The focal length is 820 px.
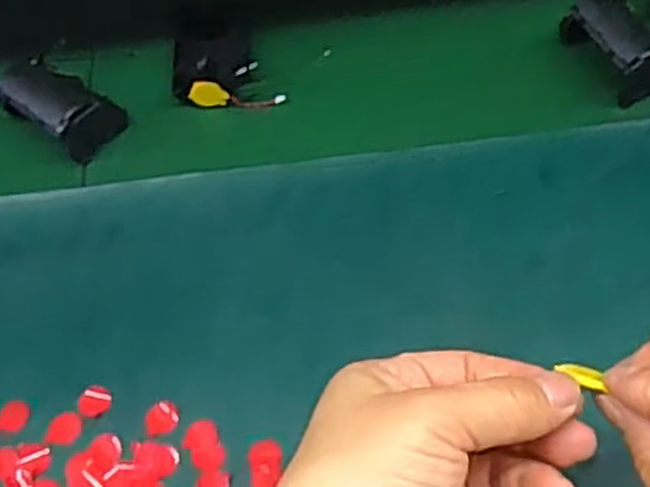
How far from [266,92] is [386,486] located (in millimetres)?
340

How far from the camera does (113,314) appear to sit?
43.2cm

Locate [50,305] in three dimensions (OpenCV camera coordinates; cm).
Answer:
(-15.0, 3.4, 44.3)

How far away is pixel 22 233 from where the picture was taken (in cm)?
46.7

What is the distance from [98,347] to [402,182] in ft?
0.636

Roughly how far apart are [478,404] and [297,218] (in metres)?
0.226

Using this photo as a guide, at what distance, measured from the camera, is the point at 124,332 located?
0.427 m

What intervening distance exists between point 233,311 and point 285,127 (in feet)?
0.493

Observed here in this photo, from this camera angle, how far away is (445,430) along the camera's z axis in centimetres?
24.9

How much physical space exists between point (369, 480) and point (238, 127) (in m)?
0.330

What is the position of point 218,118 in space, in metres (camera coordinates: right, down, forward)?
(-0.069, -0.081, 0.528)

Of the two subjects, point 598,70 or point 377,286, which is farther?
point 598,70

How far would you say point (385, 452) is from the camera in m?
0.242

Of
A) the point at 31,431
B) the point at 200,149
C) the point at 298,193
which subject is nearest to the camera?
the point at 31,431

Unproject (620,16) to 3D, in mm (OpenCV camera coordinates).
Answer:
(182, -140, 509)

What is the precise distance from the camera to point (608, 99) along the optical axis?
524mm

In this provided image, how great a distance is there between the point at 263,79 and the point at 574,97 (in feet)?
0.661

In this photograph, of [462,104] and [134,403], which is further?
[462,104]

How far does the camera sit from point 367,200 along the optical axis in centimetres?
47.2

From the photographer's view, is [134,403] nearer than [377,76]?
Yes

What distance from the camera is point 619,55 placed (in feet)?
1.631

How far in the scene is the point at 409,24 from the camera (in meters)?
0.559

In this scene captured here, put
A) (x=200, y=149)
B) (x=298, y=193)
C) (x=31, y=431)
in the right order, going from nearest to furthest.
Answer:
1. (x=31, y=431)
2. (x=298, y=193)
3. (x=200, y=149)
